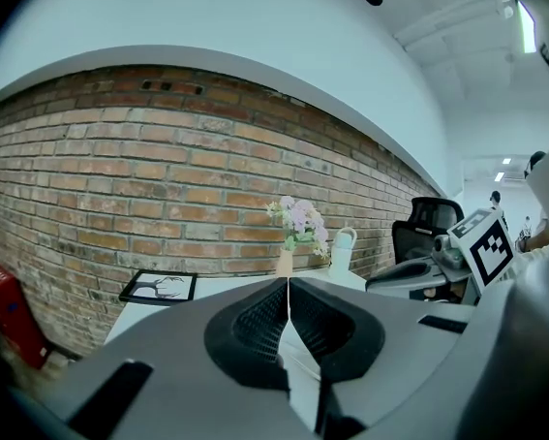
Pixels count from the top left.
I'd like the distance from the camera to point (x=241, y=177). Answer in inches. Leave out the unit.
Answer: 18.0
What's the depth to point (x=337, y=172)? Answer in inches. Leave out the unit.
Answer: 23.3
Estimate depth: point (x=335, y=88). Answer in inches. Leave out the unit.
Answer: 14.4
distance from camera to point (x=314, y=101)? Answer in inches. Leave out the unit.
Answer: 16.7
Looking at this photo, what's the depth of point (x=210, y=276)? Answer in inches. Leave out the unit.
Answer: 18.6
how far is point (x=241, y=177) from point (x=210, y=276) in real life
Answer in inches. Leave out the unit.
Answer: 13.7
